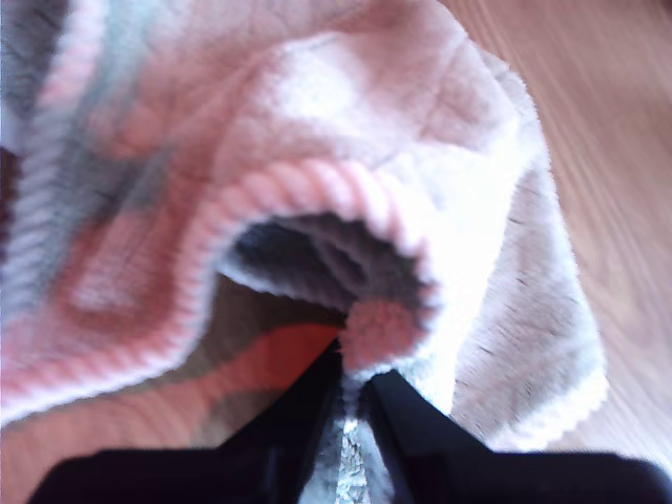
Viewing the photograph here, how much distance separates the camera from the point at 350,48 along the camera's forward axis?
0.483 ft

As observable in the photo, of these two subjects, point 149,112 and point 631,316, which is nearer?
point 149,112

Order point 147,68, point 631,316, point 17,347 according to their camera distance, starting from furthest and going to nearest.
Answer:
point 631,316
point 147,68
point 17,347

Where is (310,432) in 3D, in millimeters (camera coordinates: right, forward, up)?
(-6, 83, -31)

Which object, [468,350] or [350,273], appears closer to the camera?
[350,273]

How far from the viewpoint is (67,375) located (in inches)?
4.75

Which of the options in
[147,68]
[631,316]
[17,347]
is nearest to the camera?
[17,347]

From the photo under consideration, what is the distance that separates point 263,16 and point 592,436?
200 mm

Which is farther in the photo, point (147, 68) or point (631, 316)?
point (631, 316)

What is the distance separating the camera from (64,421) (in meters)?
0.13

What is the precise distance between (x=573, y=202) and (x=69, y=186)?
194 millimetres

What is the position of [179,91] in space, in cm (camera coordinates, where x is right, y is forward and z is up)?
(-5.1, 14.8, 5.1)

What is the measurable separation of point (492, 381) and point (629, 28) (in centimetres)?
20.9

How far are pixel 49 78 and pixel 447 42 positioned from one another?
0.374 feet

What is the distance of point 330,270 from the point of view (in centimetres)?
14.8

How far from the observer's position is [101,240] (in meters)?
0.14

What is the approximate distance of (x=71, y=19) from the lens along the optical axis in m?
0.13

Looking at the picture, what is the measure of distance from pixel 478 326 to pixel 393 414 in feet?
0.30

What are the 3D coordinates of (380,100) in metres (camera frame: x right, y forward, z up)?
(0.010, 0.129, 0.042)

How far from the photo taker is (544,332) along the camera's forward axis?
0.18 metres

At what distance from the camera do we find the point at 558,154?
0.700ft

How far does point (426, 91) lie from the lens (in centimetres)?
13.2

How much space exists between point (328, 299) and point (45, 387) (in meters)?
0.08
